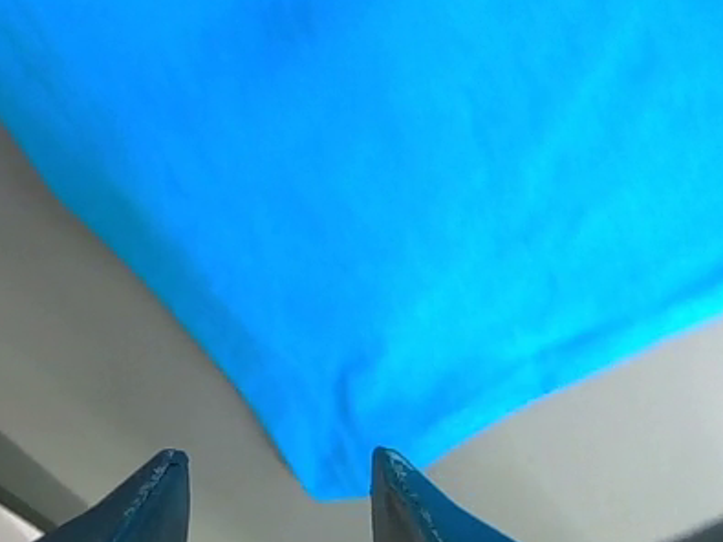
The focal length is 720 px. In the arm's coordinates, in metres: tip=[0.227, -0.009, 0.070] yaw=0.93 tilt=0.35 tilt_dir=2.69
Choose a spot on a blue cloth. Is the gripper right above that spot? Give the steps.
Blue cloth: at (423, 174)
Where the gripper would land: (293, 346)
Gap right in the image ~ 0.032 m
Gap up in the image ~ 0.048 m
Image right, in the arm's axes = (cos(yaw), sin(yaw)) = (cos(0.93), sin(0.93)) = (0.598, 0.802)
Image up, in the arm's axes = (-sin(yaw), cos(yaw)) = (-0.802, 0.598)
Move = gap right * image right + gap up * image up = 0.032 * (0.598, 0.802) + 0.048 * (-0.802, 0.598) = (-0.019, 0.054) m
Target = tip + move = (0.227, -0.009) + (-0.019, 0.054) = (0.208, 0.045) m
Distance to move = sqrt((-0.019)**2 + 0.054**2) = 0.057 m
Lined up (within 0.02 m)? 0.057 >= 0.02, so no
